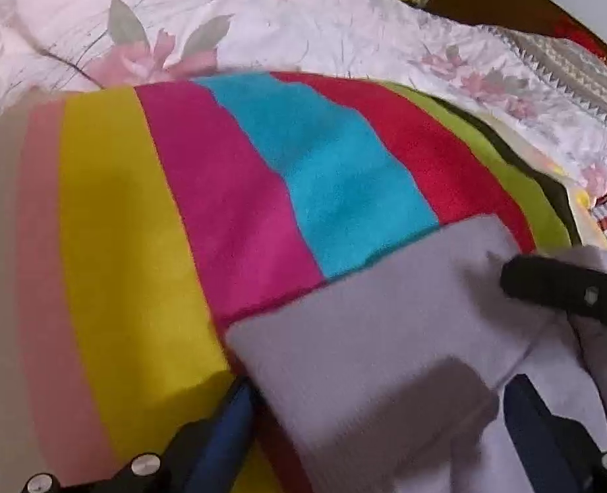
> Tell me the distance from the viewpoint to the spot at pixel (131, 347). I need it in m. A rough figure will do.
About 0.11 m from the camera.
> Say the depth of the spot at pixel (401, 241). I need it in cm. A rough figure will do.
Roughly 16 cm from the viewpoint.
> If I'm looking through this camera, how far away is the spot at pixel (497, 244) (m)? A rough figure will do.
0.17 m or so.
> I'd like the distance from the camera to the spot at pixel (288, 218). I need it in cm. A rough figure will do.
Approximately 15 cm.
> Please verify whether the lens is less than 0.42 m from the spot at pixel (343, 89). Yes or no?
yes
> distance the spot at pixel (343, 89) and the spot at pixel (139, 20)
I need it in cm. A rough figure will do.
They're about 24 cm apart.
